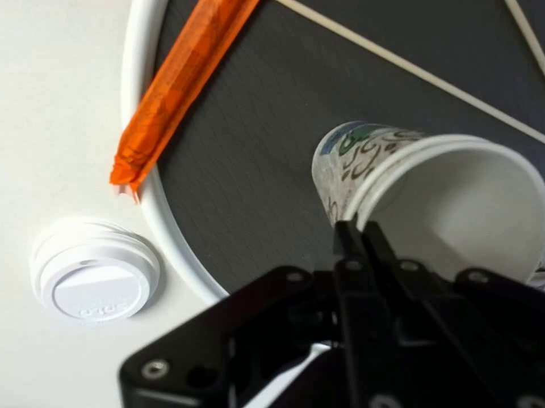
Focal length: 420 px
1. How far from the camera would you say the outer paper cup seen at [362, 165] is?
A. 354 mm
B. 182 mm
B
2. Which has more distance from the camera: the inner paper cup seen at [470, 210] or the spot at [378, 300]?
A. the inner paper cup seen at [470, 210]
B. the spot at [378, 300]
A
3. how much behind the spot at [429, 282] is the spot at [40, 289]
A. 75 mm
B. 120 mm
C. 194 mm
C
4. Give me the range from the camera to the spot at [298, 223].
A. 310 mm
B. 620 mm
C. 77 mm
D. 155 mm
A
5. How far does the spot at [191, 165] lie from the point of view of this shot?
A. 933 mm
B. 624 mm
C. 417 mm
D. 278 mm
D
